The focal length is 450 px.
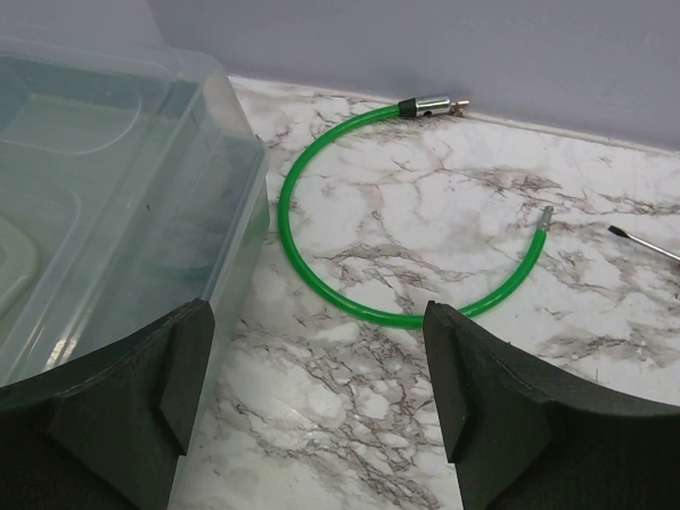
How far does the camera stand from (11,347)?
20.6cm

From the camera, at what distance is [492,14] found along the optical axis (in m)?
0.43

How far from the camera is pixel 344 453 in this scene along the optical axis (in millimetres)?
374

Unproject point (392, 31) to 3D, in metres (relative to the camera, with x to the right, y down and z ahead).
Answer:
(0.055, -0.237, 0.472)

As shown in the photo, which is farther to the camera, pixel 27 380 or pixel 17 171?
pixel 17 171

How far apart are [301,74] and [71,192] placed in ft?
1.25

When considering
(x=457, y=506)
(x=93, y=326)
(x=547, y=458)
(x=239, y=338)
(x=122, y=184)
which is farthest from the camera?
(x=239, y=338)

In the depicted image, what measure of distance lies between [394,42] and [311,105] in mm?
122

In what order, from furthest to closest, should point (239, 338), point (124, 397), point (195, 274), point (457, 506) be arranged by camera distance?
point (239, 338)
point (457, 506)
point (195, 274)
point (124, 397)

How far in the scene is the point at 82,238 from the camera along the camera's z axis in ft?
0.76

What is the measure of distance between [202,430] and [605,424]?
390 mm

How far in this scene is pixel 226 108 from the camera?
320 mm

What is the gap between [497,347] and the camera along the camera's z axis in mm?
100

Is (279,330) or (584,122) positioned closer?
(279,330)

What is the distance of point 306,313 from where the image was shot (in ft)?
1.41

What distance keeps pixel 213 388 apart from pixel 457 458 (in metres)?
0.33

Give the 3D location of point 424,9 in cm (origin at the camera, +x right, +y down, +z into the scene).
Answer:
(8.3, -24.3, 44.1)

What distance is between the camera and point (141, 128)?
0.26 meters

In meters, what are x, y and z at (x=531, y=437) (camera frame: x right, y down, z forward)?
(0.030, 0.028, 0.069)

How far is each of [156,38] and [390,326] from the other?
17.93 inches

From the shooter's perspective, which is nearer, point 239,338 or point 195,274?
point 195,274

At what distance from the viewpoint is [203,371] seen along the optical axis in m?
0.14

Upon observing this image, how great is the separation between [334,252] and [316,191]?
0.08 meters
